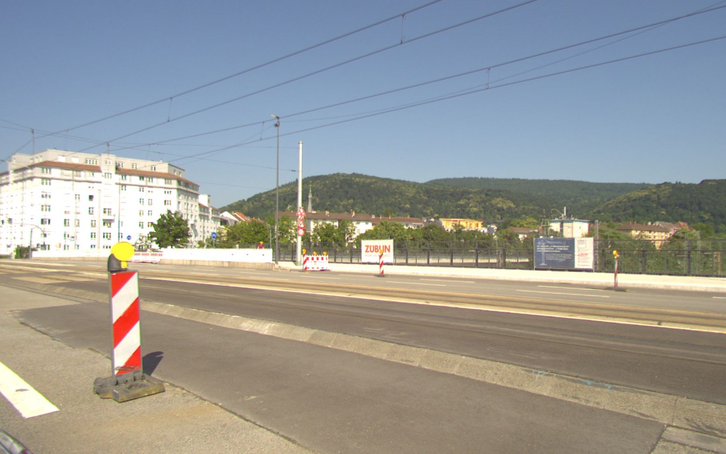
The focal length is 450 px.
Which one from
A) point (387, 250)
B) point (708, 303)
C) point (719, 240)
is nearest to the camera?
point (708, 303)

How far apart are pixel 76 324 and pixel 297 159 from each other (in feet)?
92.2

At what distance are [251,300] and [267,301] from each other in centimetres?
39

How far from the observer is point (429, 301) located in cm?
1045

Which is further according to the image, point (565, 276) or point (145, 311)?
point (565, 276)

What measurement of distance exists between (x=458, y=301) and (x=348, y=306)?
2.72 metres

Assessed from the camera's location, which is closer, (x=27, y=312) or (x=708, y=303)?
(x=27, y=312)

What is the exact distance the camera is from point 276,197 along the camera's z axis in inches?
1503

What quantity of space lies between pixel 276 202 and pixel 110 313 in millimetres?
28404

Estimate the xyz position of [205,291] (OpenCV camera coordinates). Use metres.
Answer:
(-4.57, 1.83, 13.29)

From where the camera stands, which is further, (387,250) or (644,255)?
(387,250)

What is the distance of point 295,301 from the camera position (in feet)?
34.0

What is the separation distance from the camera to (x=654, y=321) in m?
7.26

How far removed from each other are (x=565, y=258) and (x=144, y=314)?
2302cm

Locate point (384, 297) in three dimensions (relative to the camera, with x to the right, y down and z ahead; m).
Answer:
(0.54, 1.70, 11.04)

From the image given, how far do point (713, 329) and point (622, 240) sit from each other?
775 inches

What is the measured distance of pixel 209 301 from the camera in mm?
10748

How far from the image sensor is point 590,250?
24.9 metres

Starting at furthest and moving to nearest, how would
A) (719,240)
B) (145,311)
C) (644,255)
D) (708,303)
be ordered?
(644,255), (719,240), (708,303), (145,311)

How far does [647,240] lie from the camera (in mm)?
23201

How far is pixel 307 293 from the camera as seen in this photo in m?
12.0

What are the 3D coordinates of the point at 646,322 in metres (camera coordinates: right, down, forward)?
(4.73, 1.55, 7.29)

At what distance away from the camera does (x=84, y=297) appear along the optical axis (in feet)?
41.8
